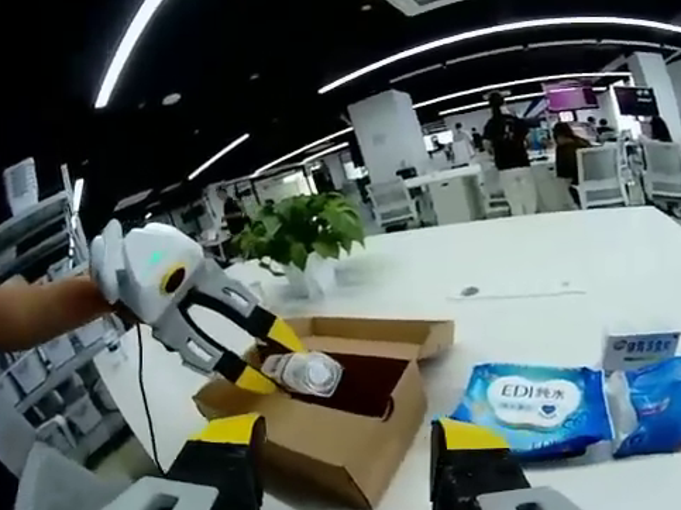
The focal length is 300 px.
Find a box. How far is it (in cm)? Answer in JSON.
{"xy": [344, 443], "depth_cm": 24.2}
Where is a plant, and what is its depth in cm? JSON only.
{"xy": [298, 227], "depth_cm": 77.1}
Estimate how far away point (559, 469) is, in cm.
19.5
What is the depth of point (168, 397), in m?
0.558
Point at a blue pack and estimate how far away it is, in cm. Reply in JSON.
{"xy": [549, 410], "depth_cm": 23.6}
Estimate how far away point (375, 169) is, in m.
5.537
